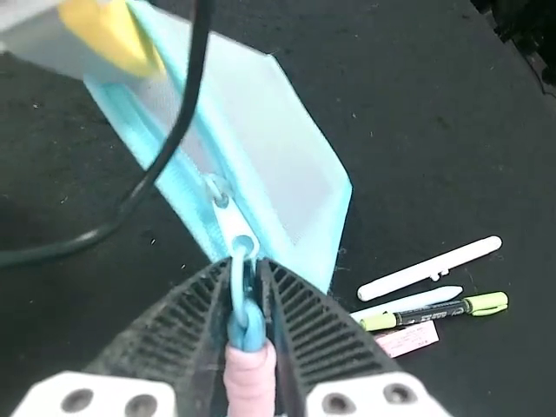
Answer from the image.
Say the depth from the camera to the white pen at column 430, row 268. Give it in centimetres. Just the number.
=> 30.6
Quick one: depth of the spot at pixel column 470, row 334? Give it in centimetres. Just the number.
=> 31.5
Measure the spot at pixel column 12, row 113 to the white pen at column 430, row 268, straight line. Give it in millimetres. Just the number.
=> 318
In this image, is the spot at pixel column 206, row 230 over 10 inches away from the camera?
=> no
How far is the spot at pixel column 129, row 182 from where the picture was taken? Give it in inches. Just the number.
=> 10.7
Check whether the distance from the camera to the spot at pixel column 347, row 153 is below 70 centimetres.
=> yes
